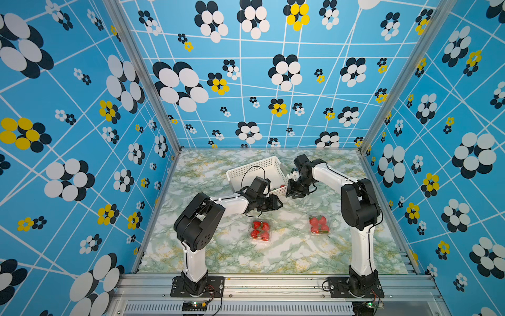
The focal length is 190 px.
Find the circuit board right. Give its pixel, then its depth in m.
(379, 305), 0.677 m
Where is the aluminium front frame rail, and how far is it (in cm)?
(248, 296), 74.4 cm
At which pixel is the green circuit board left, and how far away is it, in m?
(186, 306), 0.732 m
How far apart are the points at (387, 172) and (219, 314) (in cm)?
103.5
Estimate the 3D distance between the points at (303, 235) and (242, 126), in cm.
67.9
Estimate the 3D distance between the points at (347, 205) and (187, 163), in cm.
91.3
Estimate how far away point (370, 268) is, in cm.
63.7
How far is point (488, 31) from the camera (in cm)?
58.4
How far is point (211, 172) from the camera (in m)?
1.123
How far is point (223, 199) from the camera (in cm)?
59.0
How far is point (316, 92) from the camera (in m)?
0.975
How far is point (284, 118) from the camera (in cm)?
110.8
